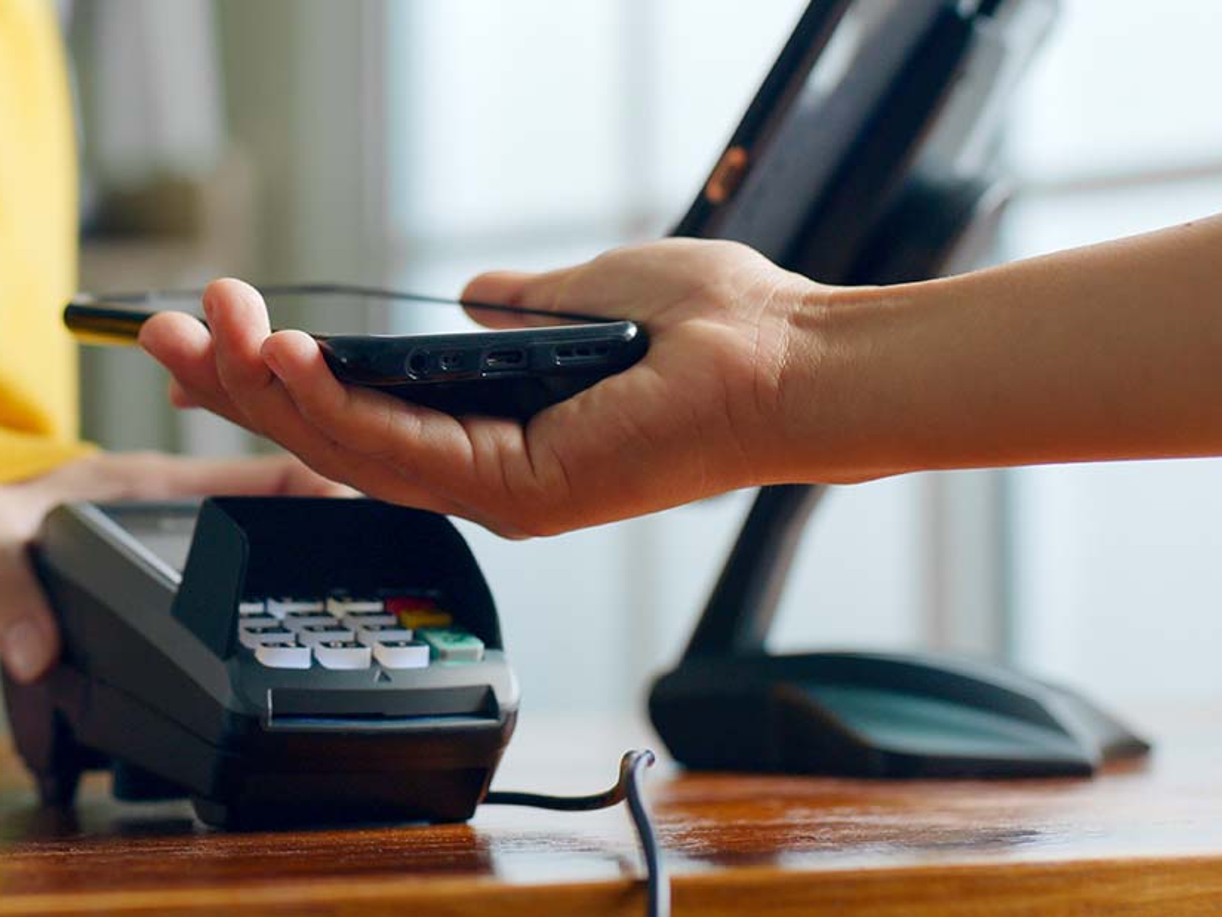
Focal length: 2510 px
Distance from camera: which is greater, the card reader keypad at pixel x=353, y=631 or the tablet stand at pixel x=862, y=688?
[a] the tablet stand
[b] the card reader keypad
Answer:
[a]
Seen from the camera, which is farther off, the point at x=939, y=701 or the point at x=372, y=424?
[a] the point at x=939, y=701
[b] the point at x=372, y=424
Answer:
[a]
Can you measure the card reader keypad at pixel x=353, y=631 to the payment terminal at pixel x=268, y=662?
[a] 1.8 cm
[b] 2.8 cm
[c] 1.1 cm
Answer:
[b]
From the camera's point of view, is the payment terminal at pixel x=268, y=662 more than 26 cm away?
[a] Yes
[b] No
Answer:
[a]
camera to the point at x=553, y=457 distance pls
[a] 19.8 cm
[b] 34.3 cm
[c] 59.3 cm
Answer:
[c]
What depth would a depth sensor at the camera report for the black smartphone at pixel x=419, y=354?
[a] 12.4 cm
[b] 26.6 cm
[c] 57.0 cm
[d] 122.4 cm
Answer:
[c]
